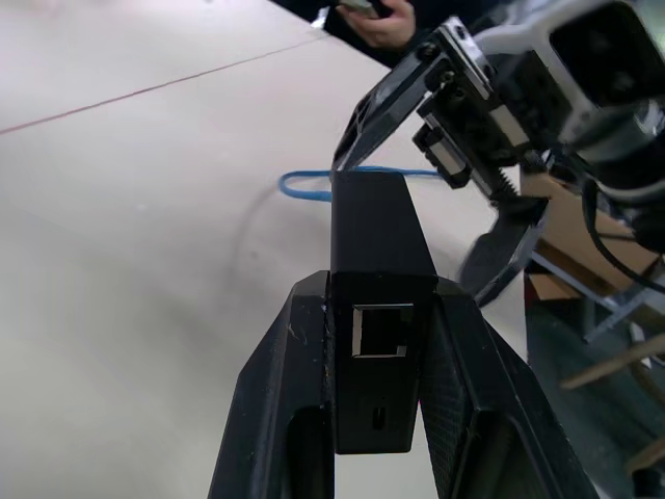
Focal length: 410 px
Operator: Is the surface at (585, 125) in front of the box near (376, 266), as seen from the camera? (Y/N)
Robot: N
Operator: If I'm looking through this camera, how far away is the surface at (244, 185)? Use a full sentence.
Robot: The surface at (244, 185) has a depth from the camera of 290 millimetres.
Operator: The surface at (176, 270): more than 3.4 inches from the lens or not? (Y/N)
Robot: Y
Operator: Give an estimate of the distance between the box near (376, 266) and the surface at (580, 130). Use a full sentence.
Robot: The actual distance between the box near (376, 266) and the surface at (580, 130) is close to 178 millimetres.
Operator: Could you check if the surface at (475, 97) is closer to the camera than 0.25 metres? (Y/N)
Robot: Y
